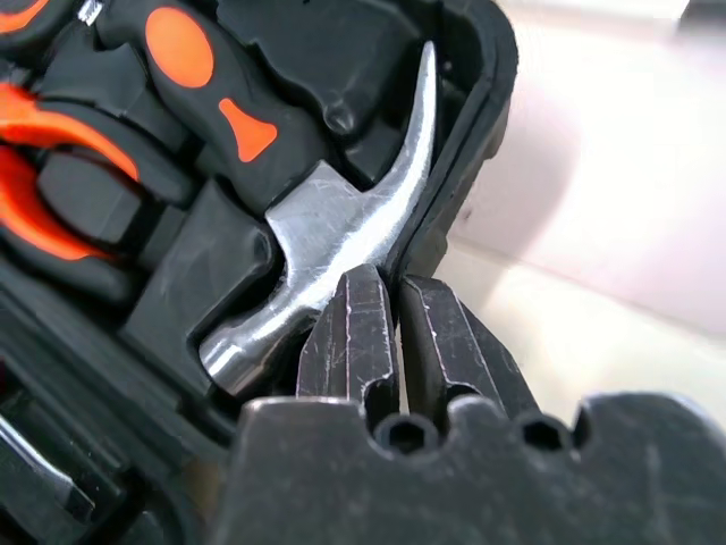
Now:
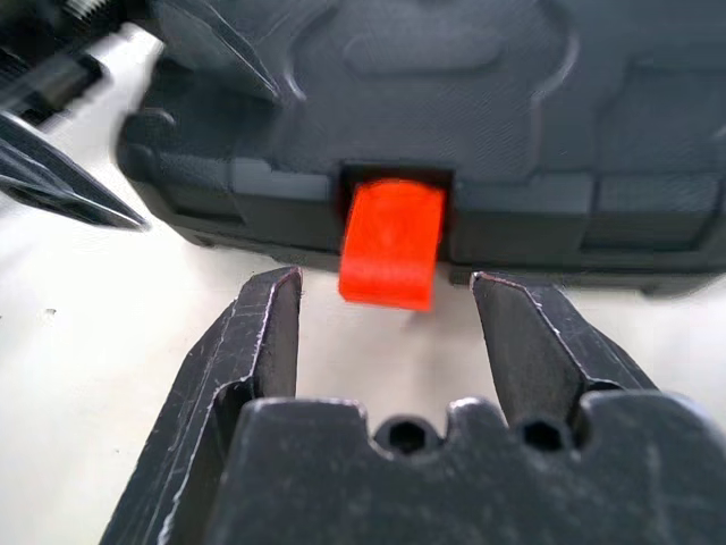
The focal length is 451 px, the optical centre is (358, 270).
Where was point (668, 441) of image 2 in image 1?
on the gripper
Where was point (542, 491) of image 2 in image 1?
on the gripper
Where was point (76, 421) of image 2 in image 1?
out of view
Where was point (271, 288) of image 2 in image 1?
on the gripper
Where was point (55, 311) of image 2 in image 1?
out of view
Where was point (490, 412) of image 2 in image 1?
on the gripper
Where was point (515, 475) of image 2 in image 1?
on the gripper
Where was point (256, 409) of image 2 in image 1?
on the gripper
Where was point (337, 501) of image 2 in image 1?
on the gripper
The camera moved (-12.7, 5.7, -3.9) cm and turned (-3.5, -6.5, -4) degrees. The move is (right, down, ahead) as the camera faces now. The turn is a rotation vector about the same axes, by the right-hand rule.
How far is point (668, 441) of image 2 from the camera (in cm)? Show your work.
Same point in image 1: it moves with the camera, so can't triangulate
Depth by eye: about 5.5 cm
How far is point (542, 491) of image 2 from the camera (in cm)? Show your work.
Same point in image 1: it moves with the camera, so can't triangulate
Depth by eye: about 5.0 cm
